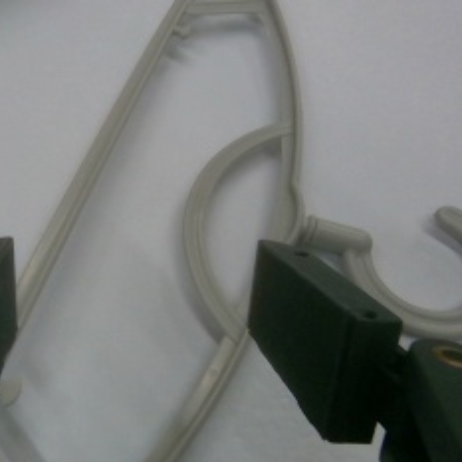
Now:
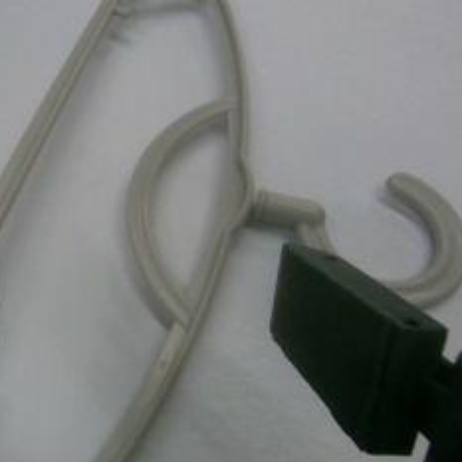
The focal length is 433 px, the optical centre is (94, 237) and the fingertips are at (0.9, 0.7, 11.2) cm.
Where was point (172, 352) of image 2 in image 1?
[222, 362]
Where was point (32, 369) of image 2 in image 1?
[91, 371]
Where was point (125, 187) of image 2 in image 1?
[182, 204]
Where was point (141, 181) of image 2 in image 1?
[197, 200]
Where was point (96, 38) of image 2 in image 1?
[157, 58]
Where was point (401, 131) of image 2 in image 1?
[452, 164]
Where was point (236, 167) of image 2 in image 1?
[288, 192]
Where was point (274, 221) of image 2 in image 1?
[322, 246]
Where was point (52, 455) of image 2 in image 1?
[109, 449]
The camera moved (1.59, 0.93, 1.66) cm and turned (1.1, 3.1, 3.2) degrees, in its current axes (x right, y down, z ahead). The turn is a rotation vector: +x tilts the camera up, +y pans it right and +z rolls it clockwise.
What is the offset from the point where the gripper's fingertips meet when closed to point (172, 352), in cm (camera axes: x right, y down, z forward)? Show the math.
In image 1: (222, 362)
Lens distortion: small
With the camera's turn undone = (222, 362) rotated by (-1.1, -3.1, -3.2) degrees = (204, 362)
Parallax in x = 204 − 172 = 32 px
Pixels from centre = 204 − 94 = 110 px
Depth = (focal length × move right − pixels from centre × move ahead) / parallax = (433 × 1.59 − 110 × 1.66) / 32 = (688.47 − 182.6) / 32 = 505.87 / 32 = 15.8 cm
Right of the camera = (x − centre x) × depth / focal length = (172 − 94) × 15.8 / 433 = 2.8 cm
Down from the camera = (y − centre y) × depth / focal length = (352 − 237) × 15.8 / 433 = 4.2 cm
From the fingertips = (right, down, depth) − fingertips = (2.8, 4.2, 15.8) − (0.9, 0.7, 11.2) = (1.9, 3.5, 4.6) cm
If I closed now, would that point be between the fingertips? no
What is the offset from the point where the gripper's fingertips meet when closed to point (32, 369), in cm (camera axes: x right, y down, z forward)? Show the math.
In image 1: (91, 371)
Lens distortion: small
With the camera's turn undone = (91, 371) rotated by (-1.1, -3.1, -3.2) degrees = (75, 381)
Parallax in x = 75 − 32 = 43 px
Pixels from centre = 75 − 94 = -19 px
Depth = (focal length × move right − pixels from centre × move ahead) / parallax = (433 × 1.59 − (-19) × 1.66) / 43 = (688.47 − (-31.54)) / 43 = 720.01 / 43 = 16.7 cm
Right of the camera = (x − centre x) × depth / focal length = (32 − 94) × 16.7 / 433 = -2.4 cm
Down from the camera = (y − centre y) × depth / focal length = (369 − 237) × 16.7 / 433 = 5.1 cm
From the fingertips = (right, down, depth) − fingertips = (-2.4, 5.1, 16.7) − (0.9, 0.7, 11.2) = (-3.3, 4.4, 5.5) cm
If I closed now, would that point be between the fingertips? no
